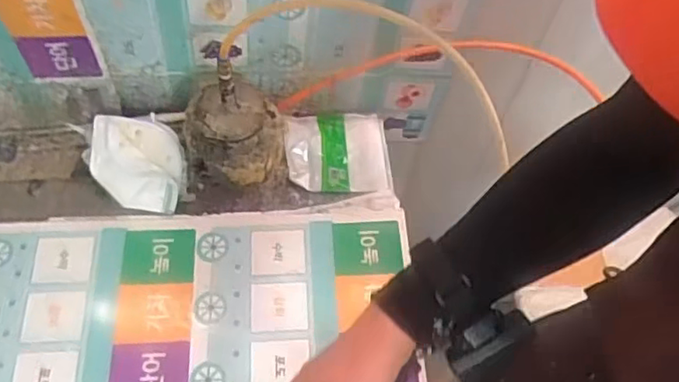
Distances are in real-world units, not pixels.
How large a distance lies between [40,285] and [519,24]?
66.3 cm

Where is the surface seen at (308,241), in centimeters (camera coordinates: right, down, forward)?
(-4.0, 6.5, 76.9)

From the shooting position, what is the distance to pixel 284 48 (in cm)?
77.0

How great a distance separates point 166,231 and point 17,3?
310 mm

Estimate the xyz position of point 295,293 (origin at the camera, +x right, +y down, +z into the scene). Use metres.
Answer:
(-0.054, 0.125, 0.732)

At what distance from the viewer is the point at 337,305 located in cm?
72.7

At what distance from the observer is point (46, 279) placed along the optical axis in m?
0.721

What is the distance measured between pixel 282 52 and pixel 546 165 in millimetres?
419

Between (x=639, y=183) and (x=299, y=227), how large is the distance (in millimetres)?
428

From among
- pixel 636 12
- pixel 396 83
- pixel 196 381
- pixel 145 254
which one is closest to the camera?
pixel 636 12

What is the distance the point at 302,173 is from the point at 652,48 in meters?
0.540

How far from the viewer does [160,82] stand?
2.629ft

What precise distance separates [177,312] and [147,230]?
0.117 metres

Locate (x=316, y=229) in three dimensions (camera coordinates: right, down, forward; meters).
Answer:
(-0.030, 0.049, 0.778)

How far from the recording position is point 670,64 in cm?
32.1

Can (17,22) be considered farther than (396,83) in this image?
No

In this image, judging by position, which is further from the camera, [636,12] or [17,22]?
[17,22]

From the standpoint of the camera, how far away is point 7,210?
772 millimetres

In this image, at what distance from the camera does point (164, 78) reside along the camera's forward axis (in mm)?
794

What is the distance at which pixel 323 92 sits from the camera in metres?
0.833

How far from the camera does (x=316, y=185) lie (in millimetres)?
815

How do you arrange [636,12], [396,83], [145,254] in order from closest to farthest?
[636,12]
[145,254]
[396,83]

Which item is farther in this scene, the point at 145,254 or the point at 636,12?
the point at 145,254
